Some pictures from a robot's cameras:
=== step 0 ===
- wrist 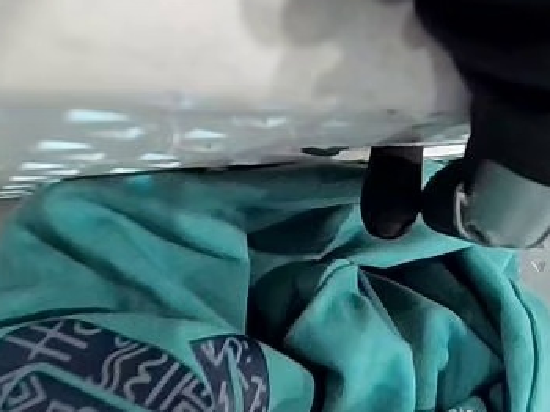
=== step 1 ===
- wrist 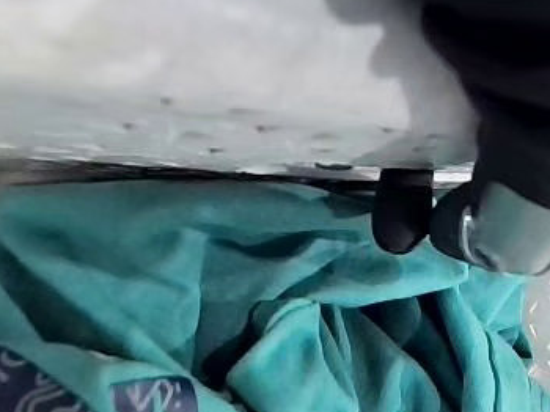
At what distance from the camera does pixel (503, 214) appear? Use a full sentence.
From the viewpoint of this photo, pixel (503, 214) is 0.078 meters away.
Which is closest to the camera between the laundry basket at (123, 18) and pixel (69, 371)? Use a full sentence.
Of pixel (69, 371) and the laundry basket at (123, 18), the one nearer the lens is the laundry basket at (123, 18).
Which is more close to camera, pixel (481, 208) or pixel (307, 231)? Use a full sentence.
Measured from the camera, the closer of pixel (481, 208) and pixel (307, 231) is pixel (481, 208).
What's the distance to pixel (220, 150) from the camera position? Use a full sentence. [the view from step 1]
Pixel (220, 150) appears at a camera distance of 0.090 meters.
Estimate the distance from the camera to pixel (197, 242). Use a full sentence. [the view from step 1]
The photo places pixel (197, 242) at a depth of 0.119 meters.
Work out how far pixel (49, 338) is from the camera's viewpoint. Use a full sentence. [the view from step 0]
In camera coordinates, pixel (49, 338) has a depth of 0.099 meters.
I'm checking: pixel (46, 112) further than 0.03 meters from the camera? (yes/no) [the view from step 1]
Yes.
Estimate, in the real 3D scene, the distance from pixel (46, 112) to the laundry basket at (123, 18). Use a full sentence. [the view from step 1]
The estimated distance from the laundry basket at (123, 18) to pixel (46, 112) is 0.022 meters.
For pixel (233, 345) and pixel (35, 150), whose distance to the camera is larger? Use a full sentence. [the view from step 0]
Out of pixel (233, 345) and pixel (35, 150), the one further from the camera is pixel (233, 345).
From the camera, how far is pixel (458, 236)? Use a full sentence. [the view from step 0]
The camera is separated from pixel (458, 236) by 0.099 meters.
